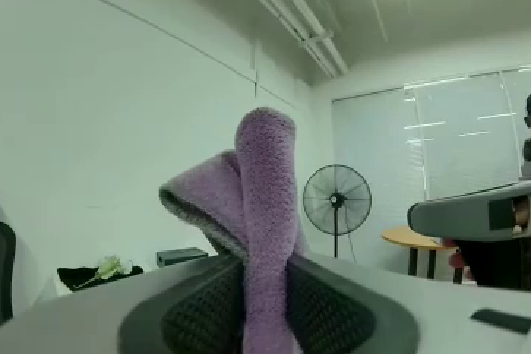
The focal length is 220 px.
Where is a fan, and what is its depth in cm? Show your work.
Pixel: (337, 195)
Edges: (307, 184), (360, 225)
Span in pixels = sqrt((360 - 307)^2 + (225 - 184)^2) = 67 px
Real span ≈ 73.6 cm
Distance = focal length * real span / span in pixels = 220 * 73.6 / 67 = 241.7 cm
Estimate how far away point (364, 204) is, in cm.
215.4
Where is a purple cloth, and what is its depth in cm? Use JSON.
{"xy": [239, 195], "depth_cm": 10.1}
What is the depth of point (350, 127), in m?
2.635
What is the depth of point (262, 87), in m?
2.036
